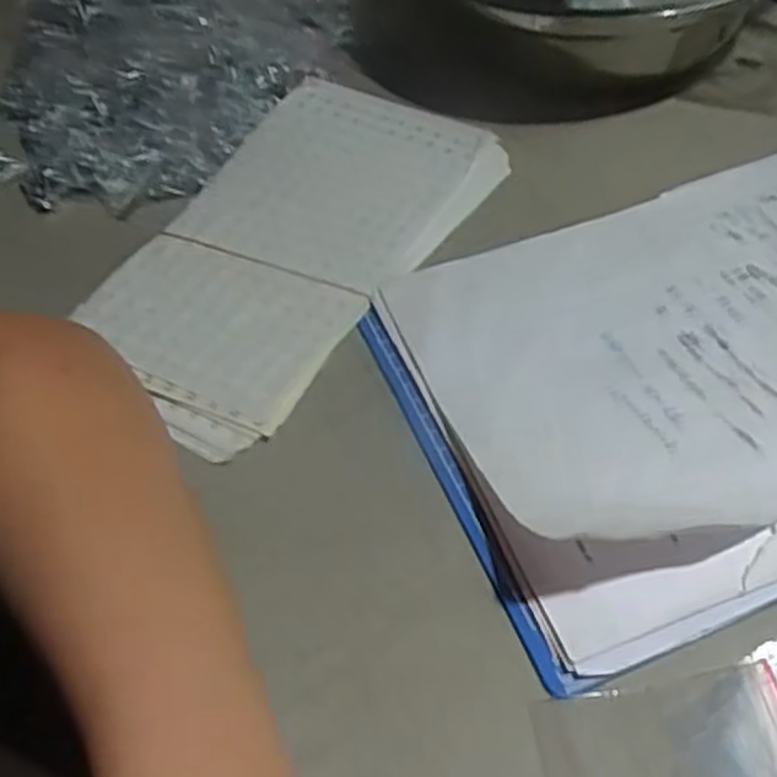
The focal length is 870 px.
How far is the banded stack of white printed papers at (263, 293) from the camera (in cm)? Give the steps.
Edges: (479, 126), (171, 437)
Actual size: about 23.2 cm
Size in pixels = sqrt((479 - 171)^2 + (437 - 126)^2) = 438 px
Depth = focal length * actual size / size in pixels = 870 * 23.2 / 438 = 46.1 cm
